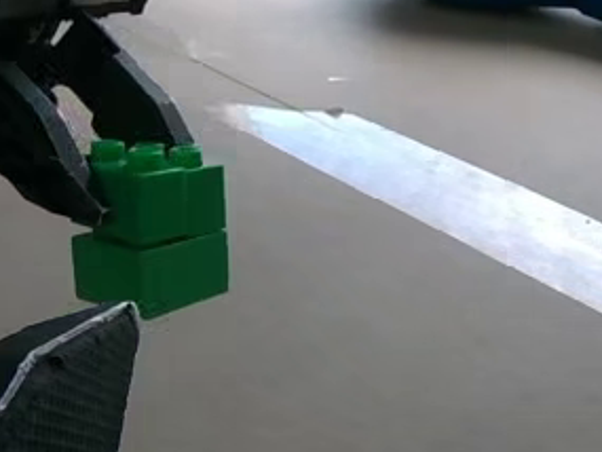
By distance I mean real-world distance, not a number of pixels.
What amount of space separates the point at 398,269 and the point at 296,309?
46mm

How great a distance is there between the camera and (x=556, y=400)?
10.01 inches

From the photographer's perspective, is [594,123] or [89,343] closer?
[89,343]

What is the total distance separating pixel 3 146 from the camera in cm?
22.8

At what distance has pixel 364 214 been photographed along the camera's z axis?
0.354m

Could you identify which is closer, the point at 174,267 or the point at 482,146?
the point at 174,267

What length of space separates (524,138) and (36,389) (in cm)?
37.2

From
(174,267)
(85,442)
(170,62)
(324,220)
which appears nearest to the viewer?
(85,442)

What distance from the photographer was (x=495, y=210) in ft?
1.171

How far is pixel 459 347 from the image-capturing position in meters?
0.277

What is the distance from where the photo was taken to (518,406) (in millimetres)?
252

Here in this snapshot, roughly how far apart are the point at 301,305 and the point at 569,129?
0.678ft

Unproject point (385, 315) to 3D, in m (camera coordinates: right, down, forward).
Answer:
(0.030, 0.032, 0.292)

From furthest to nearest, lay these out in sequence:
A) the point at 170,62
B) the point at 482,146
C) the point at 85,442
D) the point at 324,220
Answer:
the point at 170,62, the point at 482,146, the point at 324,220, the point at 85,442

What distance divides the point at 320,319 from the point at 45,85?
11.9cm

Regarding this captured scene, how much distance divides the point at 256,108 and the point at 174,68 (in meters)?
0.079

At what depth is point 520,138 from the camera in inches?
16.46

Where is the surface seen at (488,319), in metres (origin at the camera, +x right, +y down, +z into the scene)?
(0.066, 0.033, 0.290)

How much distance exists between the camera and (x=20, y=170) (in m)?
0.226

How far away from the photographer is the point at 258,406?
0.252 metres

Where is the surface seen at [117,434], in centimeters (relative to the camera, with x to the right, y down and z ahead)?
(-2.0, 2.3, 9.5)

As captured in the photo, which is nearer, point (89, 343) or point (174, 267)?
point (89, 343)

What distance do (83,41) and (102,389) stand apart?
7.94 inches
